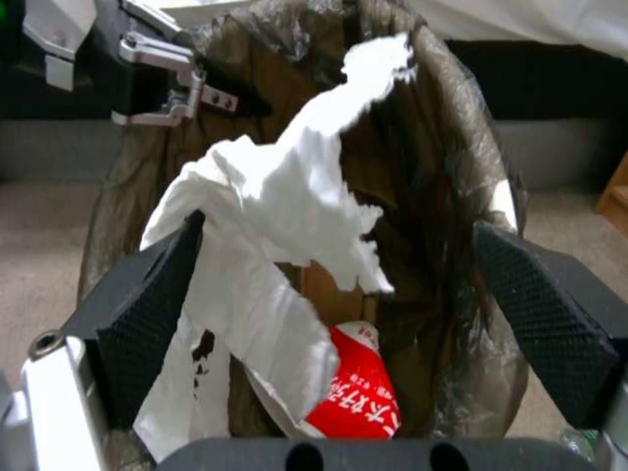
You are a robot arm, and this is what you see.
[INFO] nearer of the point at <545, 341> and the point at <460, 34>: the point at <545, 341>
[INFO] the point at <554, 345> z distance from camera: 8.3 centimeters
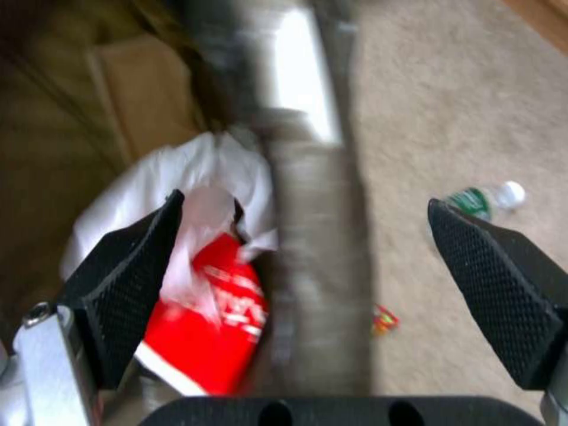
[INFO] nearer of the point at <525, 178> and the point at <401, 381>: the point at <401, 381>
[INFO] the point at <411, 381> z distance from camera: 37.2 centimeters
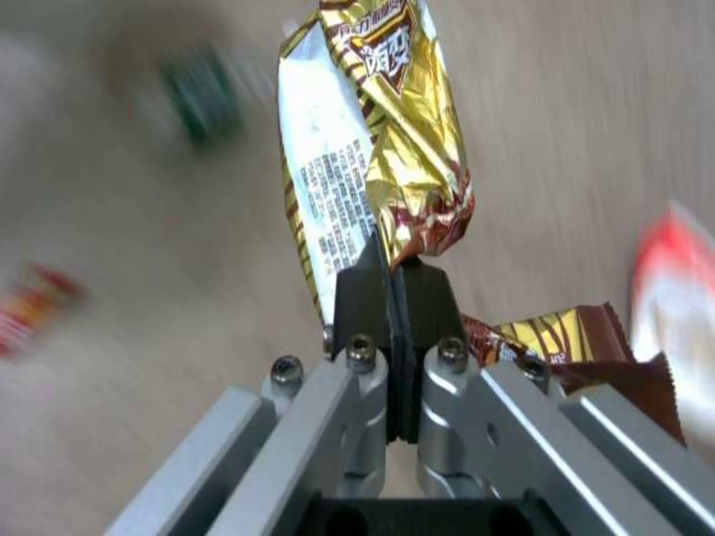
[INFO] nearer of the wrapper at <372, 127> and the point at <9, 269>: the wrapper at <372, 127>
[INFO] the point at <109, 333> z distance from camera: 24.8 centimeters
